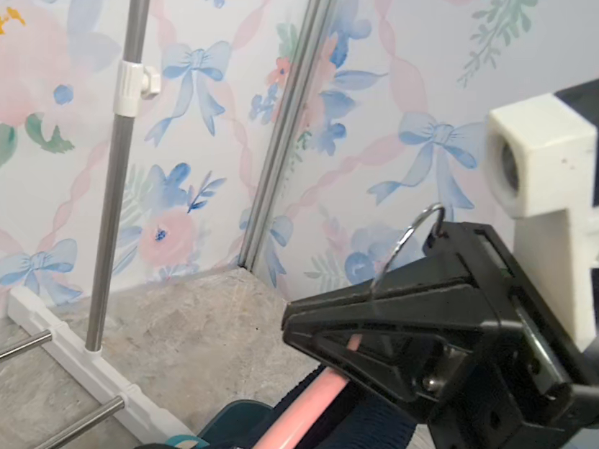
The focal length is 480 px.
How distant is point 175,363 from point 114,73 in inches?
16.91

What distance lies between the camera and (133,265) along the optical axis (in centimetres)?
88.0

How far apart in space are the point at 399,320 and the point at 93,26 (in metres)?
0.61

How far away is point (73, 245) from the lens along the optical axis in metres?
0.75

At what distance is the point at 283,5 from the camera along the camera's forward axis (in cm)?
91.0

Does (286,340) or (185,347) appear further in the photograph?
(185,347)

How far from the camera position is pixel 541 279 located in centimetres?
23.1

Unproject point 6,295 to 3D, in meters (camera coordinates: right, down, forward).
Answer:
(-0.466, 0.105, 0.679)

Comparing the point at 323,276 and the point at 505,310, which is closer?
the point at 505,310

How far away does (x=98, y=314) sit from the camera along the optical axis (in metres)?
0.58

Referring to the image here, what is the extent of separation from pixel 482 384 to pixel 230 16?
73.8cm

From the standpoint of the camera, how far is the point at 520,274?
24.6 cm

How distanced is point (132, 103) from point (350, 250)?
1.914ft

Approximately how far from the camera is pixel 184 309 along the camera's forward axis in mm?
866

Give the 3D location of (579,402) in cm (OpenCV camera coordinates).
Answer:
(9.6, 6.2, 20.8)

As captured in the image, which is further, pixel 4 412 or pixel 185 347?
pixel 185 347

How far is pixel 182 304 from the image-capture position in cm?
87.4

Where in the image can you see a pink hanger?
(294, 419)
